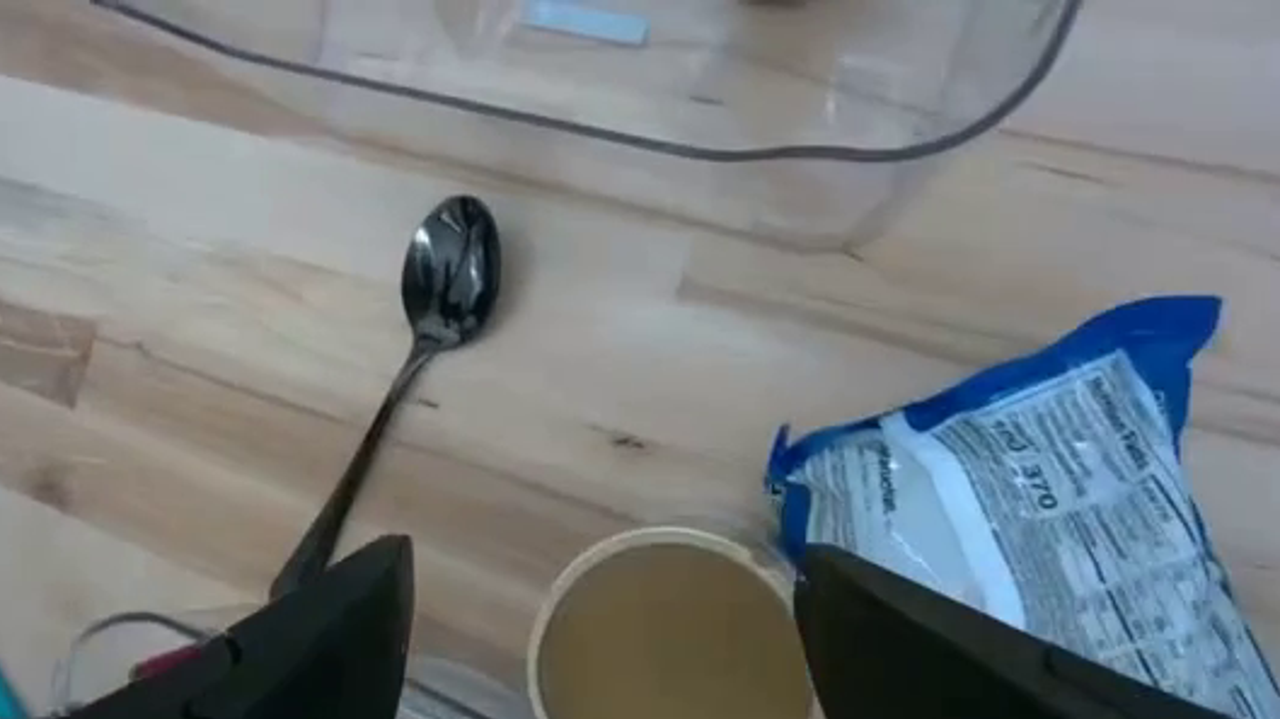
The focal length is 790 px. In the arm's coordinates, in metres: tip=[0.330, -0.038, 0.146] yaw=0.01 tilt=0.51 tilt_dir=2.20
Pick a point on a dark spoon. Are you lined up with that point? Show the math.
Dark spoon: pixel (451, 277)
Where the gripper would land: (663, 546)
Gap right in the image ~ -0.085 m
Gap up in the image ~ 0.082 m
Image right, in the arm's axes = (cos(yaw), sin(yaw)) = (cos(0.01), sin(0.01)) = (1.000, 0.010)
Image up, in the arm's axes = (-sin(yaw), cos(yaw)) = (-0.010, 1.000)
Move = gap right * image right + gap up * image up = -0.085 * (1.000, 0.010) + 0.082 * (-0.010, 1.000) = (-0.086, 0.081) m
Target = tip + move = (0.330, -0.038) + (-0.086, 0.081) = (0.244, 0.043) m
Length of the move = sqrt((-0.086)**2 + 0.081**2) = 0.118 m
Lined up (within 0.02 m)? 0.118 >= 0.02, so no
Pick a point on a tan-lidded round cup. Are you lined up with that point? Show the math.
Tan-lidded round cup: pixel (683, 536)
Where the gripper would land: (663, 546)
Gap right in the image ~ 0.004 m
Gap up in the image ~ 0.002 m
Image right, in the arm's axes = (cos(yaw), sin(yaw)) = (cos(0.01), sin(0.01)) = (1.000, 0.010)
Image up, in the arm's axes = (-sin(yaw), cos(yaw)) = (-0.010, 1.000)
Move = gap right * image right + gap up * image up = 0.004 * (1.000, 0.010) + 0.002 * (-0.010, 1.000) = (0.004, 0.002) m
Target = tip + move = (0.330, -0.038) + (0.004, 0.002) = (0.334, -0.036) m
Length of the move = sqrt(0.004**2 + 0.002**2) = 0.004 m
Lined up (within 0.02 m)? 0.004 < 0.02, so yes
